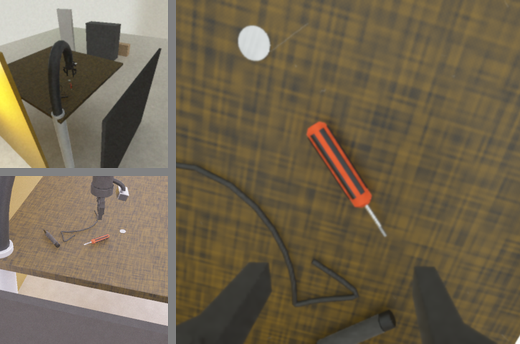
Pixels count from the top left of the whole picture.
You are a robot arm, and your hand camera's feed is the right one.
**Question:** What is the forward (approach-axis) distance from the jaw tips to the screwdriver (inches)? A rough figure will do.
**Answer:** 4 inches

**Question:** Work out how far the gripper fingertips are from the coin. Use inches. A rough figure will do.
**Answer:** 6 inches

